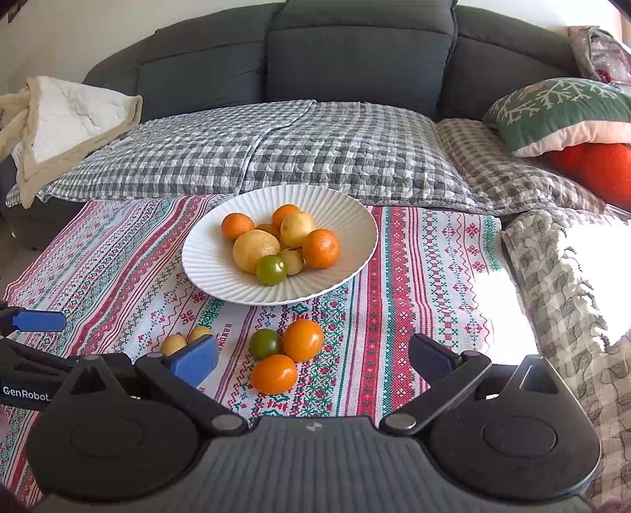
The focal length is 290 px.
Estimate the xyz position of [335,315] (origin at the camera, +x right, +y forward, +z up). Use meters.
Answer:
(0.020, 0.261, -0.043)

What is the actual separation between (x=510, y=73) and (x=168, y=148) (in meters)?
0.92

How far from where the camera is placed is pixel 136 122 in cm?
88.7

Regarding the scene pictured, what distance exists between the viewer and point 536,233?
0.28 m

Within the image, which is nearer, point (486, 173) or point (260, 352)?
point (260, 352)

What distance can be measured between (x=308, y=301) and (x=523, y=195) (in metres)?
0.33

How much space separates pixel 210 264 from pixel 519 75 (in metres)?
0.94

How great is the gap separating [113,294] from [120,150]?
53.5cm

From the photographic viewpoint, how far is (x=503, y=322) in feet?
0.78

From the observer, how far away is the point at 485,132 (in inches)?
22.72

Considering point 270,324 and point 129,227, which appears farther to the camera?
point 129,227

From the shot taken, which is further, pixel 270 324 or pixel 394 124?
pixel 394 124

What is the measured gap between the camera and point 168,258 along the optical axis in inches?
13.63

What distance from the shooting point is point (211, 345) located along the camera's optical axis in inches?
4.51

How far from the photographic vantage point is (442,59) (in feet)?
2.04

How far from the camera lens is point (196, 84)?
835 mm

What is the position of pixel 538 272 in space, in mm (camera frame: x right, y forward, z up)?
(256, 262, -6)
